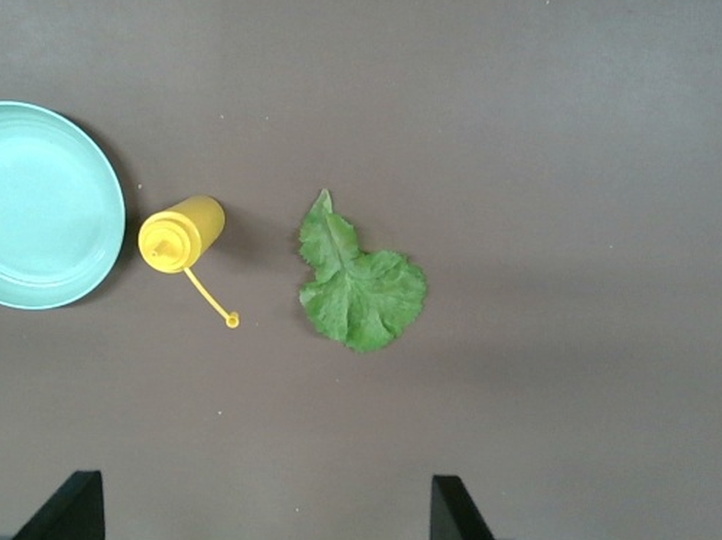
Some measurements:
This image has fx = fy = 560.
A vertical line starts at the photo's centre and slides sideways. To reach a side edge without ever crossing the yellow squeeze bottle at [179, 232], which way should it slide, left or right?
Right.
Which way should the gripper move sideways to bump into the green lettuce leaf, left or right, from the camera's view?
Right.
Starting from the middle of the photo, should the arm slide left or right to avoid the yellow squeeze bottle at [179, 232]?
Right.
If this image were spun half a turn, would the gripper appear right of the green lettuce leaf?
Yes.
